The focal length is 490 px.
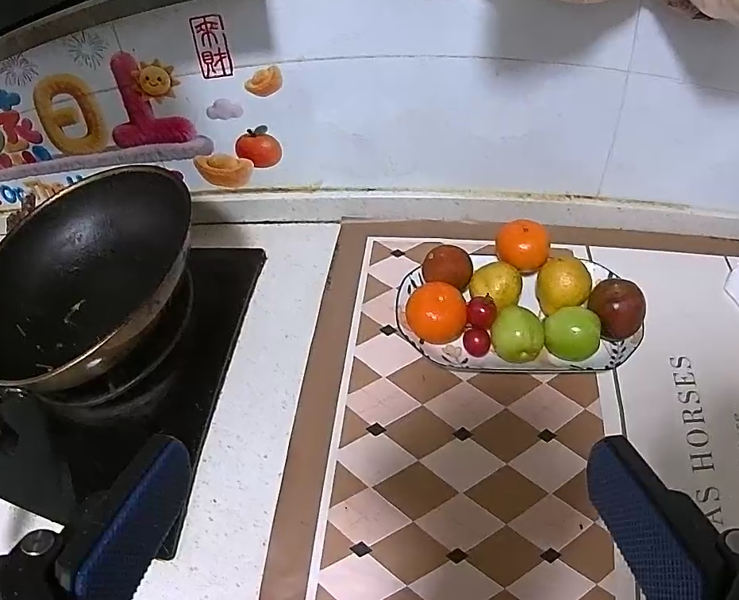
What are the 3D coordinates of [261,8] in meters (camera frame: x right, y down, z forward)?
(-0.119, -0.312, 0.448)

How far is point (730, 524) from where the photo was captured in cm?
34.6

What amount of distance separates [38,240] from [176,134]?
0.233 m

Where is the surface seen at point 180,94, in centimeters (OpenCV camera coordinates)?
(-23.8, -25.6, 53.8)

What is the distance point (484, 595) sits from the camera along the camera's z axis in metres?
0.350

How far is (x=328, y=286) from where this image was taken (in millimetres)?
588

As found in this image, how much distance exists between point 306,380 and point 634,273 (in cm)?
42.7

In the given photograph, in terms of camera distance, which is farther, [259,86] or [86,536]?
[259,86]

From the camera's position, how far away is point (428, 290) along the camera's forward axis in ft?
1.623

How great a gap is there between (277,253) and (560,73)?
16.34 inches

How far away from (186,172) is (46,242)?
22.1 cm

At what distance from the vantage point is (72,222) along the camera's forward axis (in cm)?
54.5

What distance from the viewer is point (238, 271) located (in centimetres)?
61.5

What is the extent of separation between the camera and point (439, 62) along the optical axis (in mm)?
482

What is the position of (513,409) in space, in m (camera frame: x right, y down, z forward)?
(0.143, 0.110, 0.463)

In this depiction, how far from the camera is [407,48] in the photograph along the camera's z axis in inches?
18.61

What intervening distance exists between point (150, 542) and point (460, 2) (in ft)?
1.665

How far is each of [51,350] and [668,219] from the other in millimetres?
810

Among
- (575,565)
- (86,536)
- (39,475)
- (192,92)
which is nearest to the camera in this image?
(86,536)

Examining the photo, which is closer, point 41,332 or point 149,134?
point 41,332

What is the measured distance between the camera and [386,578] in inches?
14.54

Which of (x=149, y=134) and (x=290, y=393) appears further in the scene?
(x=149, y=134)

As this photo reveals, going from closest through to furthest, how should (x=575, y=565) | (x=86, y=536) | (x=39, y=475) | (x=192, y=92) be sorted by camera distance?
(x=86, y=536) < (x=575, y=565) < (x=39, y=475) < (x=192, y=92)
